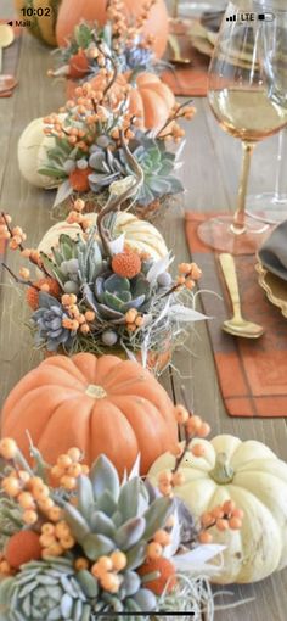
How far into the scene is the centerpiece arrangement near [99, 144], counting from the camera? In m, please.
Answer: Maybe 1.821 meters.
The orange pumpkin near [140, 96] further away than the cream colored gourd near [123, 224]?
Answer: yes
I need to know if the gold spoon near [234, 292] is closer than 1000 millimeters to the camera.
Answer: no
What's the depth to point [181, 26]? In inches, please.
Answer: Depth: 106.6 inches.
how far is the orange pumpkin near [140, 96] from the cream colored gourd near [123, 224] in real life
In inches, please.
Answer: About 17.6 inches apart.
